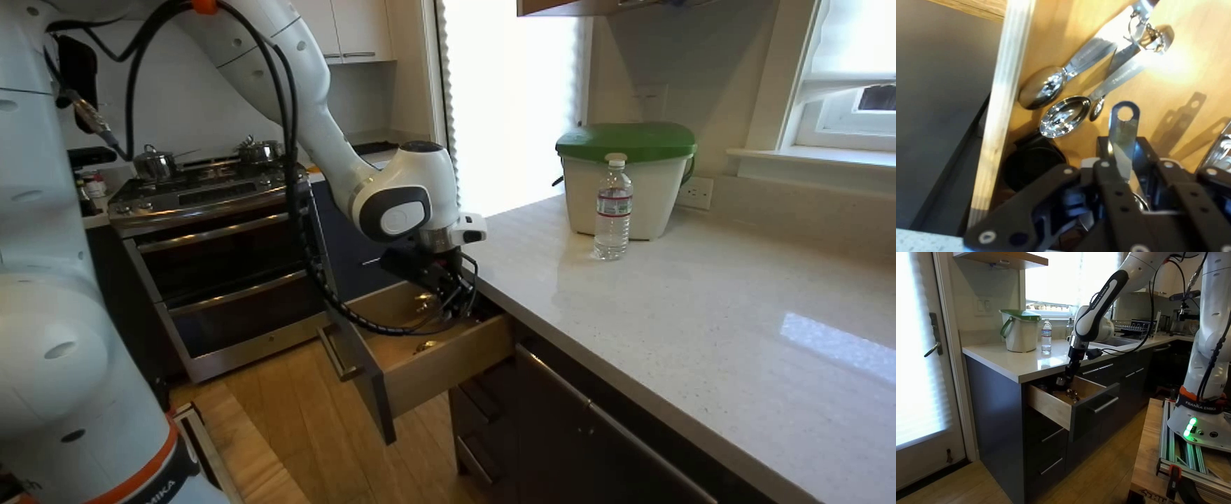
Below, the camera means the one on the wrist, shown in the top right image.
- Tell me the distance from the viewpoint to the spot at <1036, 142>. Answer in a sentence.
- The spot at <1036, 142> sits about 23.9 cm away.
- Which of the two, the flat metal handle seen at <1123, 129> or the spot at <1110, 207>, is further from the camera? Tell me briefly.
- The flat metal handle seen at <1123, 129>, by depth.
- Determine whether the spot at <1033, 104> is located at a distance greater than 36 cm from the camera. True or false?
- False.
